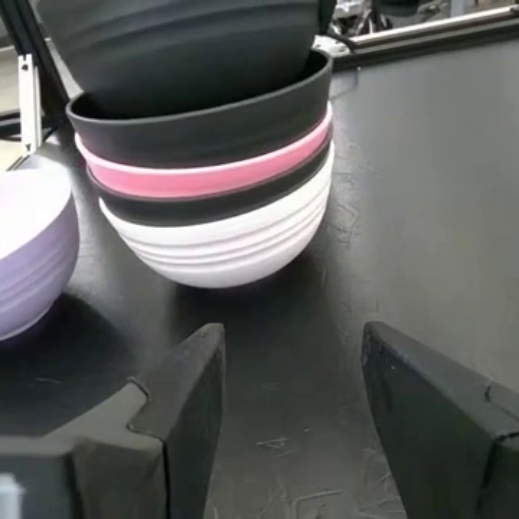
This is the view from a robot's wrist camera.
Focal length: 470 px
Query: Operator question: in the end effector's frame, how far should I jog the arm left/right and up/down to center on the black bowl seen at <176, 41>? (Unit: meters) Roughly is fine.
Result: Move the gripper 0.04m to the left and 0.08m up.
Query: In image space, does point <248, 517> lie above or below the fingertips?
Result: Point <248, 517> appears below the fingertips in the 2D image.
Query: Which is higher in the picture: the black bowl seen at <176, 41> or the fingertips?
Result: In the picture, the black bowl seen at <176, 41> appears higher than the fingertips.
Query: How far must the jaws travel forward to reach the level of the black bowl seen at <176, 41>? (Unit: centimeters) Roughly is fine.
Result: Still 13cm.
